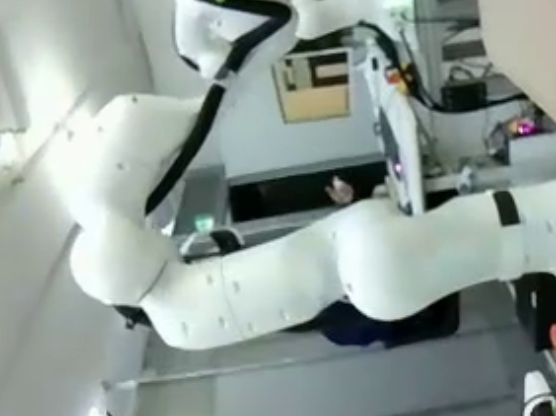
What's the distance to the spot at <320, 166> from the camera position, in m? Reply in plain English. 5.91 m or so.
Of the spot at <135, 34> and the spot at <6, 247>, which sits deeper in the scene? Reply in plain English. The spot at <135, 34>, it's more distant.
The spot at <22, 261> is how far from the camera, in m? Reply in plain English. It's about 3.30 m away.
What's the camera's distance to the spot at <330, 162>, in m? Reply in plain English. 5.88 m, roughly.
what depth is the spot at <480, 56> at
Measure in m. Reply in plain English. Looks like 2.32 m.
